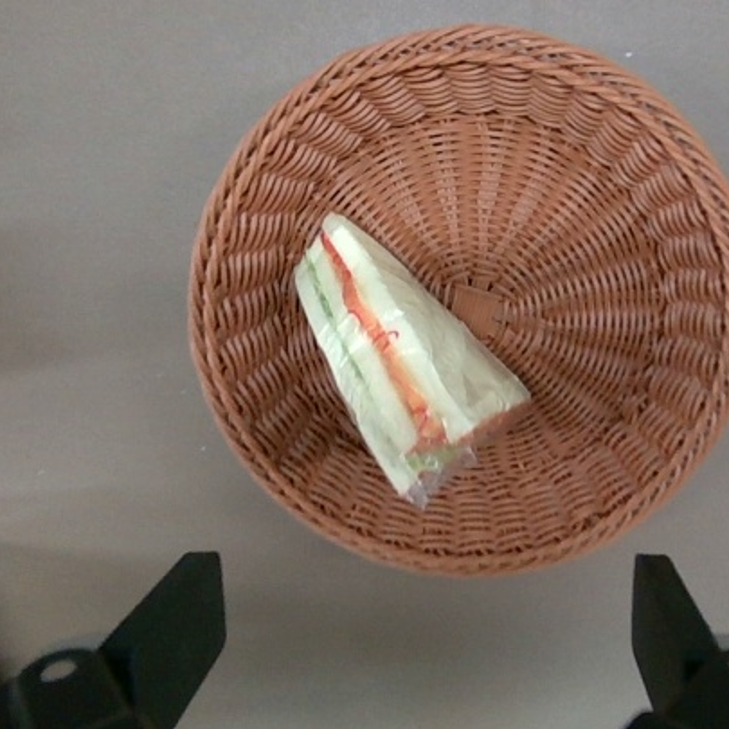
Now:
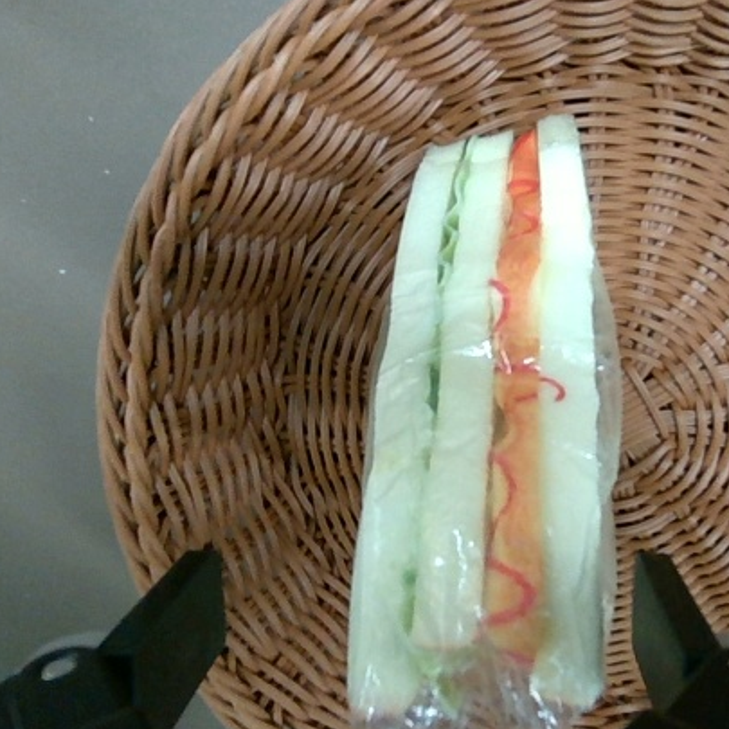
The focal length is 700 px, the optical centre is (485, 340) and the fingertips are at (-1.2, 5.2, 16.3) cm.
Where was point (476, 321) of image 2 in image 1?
[353, 331]
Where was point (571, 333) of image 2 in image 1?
[386, 307]
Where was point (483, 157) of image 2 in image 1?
[315, 256]
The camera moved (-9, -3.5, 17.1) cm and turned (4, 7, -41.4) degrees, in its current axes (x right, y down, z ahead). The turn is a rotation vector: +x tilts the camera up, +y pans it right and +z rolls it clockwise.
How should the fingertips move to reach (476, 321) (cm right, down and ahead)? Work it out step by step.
Same point in image 1: (353, 331)
Lens distortion: small
Corrected for the turn = (353, 331) rotated by (-4, -7, 41.4) degrees = (293, 259)
Shift in x = 293 - 476 = -183 px
Pixels from centre = 293 - 485 = -192 px
Depth = (focal length * move right - pixels from centre * move ahead) / shift = (700 * (-9) - (-192) * 17.1) / (-183) = (-6300 - (-3283.2)) / (-183) = -3016.8 / (-183) = 16.5 cm
Right of the camera = (x - centre x) * depth / focal length = (476 - 485) * 16.5 / 700 = -0.2 cm
Down from the camera = (y - centre y) * depth / focal length = (321 - 340) * 16.5 / 700 = -0.4 cm
From the fingertips = (right, down, depth) - fingertips = (-0.2, -0.4, 16.5) - (-1.2, 5.2, 16.3) = (1.0, -5.6, 0.2) cm
Between the fingers? no
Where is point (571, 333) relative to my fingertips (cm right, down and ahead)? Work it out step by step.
Same point in image 1: (386, 307)
Lens distortion: small
Corrected for the turn = (386, 307) rotated by (-4, -7, 41.4) degrees = (336, 263)
Shift in x = 336 - 571 = -235 px
Pixels from centre = 336 - 485 = -149 px
Depth = (focal length * move right - pixels from centre * move ahead) / shift = (700 * (-9) - (-149) * 17.1) / (-235) = (-6300 - (-2547.9)) / (-235) = -3752.1 / (-235) = 16.0 cm
Right of the camera = (x - centre x) * depth / focal length = (571 - 485) * 16.0 / 700 = 2.0 cm
Down from the camera = (y - centre y) * depth / focal length = (333 - 340) * 16.0 / 700 = -0.2 cm
From the fingertips = (right, down, depth) - fingertips = (2.0, -0.2, 16.0) - (-1.2, 5.2, 16.3) = (3.2, -5.4, -0.3) cm
Between the fingers? no
